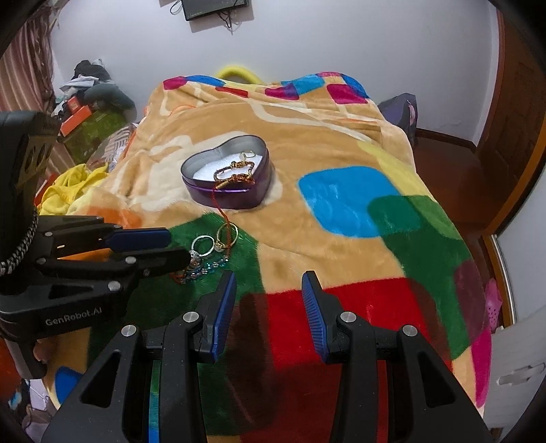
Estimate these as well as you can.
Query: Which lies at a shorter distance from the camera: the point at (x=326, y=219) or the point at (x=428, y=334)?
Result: The point at (x=428, y=334).
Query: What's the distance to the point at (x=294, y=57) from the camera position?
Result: It's 101.3 cm away.
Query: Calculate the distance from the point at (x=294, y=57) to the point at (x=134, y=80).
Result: Best guess: 122.6 cm.
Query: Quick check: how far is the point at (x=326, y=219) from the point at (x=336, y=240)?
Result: They're about 2.6 cm apart.
